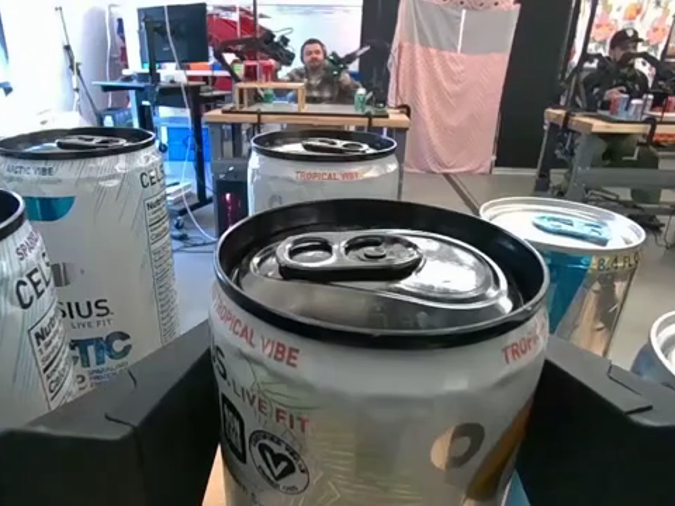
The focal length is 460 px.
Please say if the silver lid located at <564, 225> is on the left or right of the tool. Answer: right
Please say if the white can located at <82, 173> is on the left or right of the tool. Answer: left
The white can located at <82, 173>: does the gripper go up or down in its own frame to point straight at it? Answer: up
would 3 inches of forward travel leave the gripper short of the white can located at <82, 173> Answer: no
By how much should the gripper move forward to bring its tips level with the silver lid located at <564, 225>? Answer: 51 millimetres
